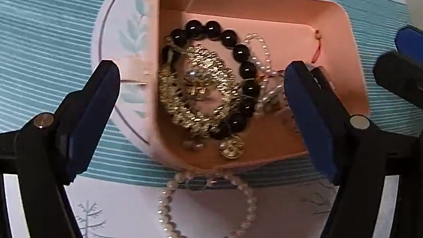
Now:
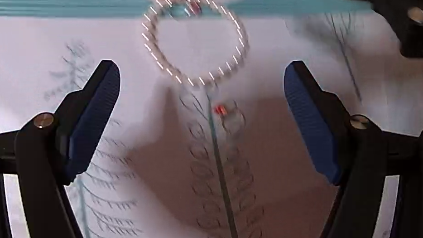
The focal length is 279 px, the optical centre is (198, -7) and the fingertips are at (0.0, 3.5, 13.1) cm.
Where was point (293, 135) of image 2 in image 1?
out of view
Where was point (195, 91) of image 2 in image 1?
out of view
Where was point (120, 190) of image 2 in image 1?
out of view
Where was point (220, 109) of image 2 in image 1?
out of view
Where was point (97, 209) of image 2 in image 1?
out of view
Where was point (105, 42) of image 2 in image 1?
[120, 209]
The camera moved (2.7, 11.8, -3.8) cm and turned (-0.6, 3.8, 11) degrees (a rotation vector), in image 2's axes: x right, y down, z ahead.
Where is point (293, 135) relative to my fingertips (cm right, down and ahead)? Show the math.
Match in image 1: out of view, so can't triangulate
Depth ~ 16.7 cm
Right of the camera ~ 6.6 cm
Down from the camera ~ 9.8 cm
Offset = (right, down, depth) - fingertips = (6.6, 9.8, 16.7) - (0.0, 3.5, 13.1) = (6.6, 6.3, 3.6) cm
Between the fingers? no
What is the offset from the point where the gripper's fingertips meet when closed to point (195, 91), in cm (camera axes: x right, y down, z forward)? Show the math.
Match in image 1: out of view, so can't triangulate
Depth ~ 17.3 cm
Right of the camera ~ -0.2 cm
Down from the camera ~ 6.4 cm
Offset = (right, down, depth) - fingertips = (-0.2, 6.4, 17.3) - (0.0, 3.5, 13.1) = (-0.2, 2.9, 4.2) cm
Between the fingers? no
